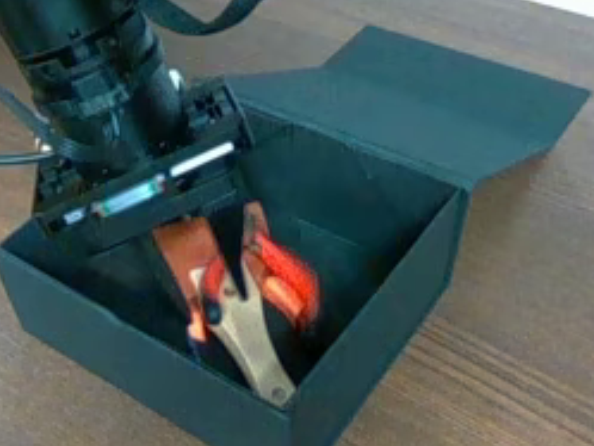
How far away from the viewer does the spot at x=256, y=354 sit? -> I'd estimate 40.6 centimeters.
Which is more close to camera, the spot at x=170, y=77 or the spot at x=502, y=65? -> The spot at x=170, y=77 is closer to the camera.
Which lies at a shorter distance from the camera: the spot at x=301, y=132 or the spot at x=342, y=113? -> The spot at x=301, y=132 is nearer the lens.
How far does the camera sit from the spot at x=490, y=77? -> It's 66.6 centimeters away.
Estimate the distance that separates the spot at x=256, y=354 and the spot at x=170, y=77. -> Best guess: 15.0 centimeters.
